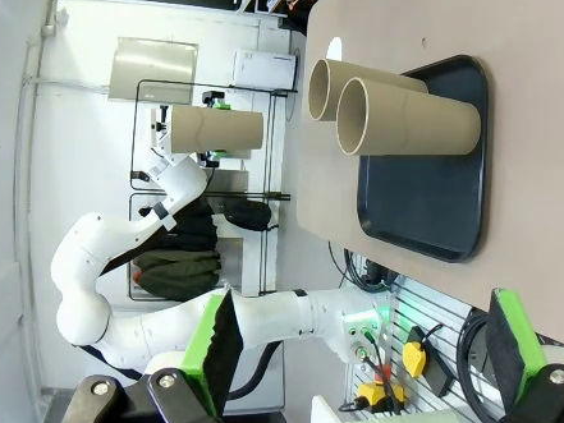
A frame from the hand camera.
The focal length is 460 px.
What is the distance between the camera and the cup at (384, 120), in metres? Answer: 0.479
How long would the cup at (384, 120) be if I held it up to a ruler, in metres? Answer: 0.171
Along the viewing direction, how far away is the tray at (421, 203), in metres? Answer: 0.658
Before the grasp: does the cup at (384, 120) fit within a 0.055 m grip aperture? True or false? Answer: false
